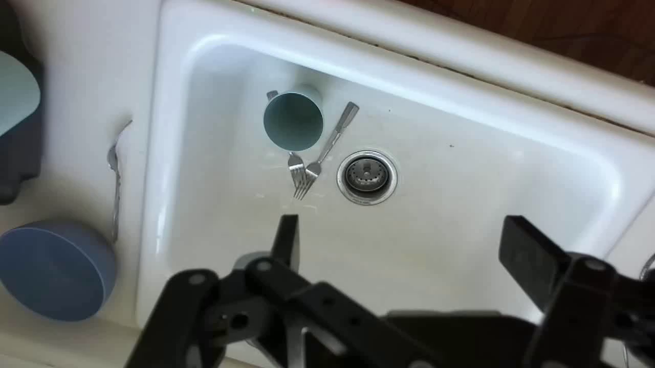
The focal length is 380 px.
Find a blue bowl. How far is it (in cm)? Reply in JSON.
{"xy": [57, 271], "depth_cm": 61.7}
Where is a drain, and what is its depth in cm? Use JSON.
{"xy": [366, 177], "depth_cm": 55.1}
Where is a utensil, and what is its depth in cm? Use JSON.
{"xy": [116, 179], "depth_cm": 54.6}
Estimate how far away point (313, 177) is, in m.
0.559
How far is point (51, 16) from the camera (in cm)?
45.7
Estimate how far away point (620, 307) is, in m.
0.111
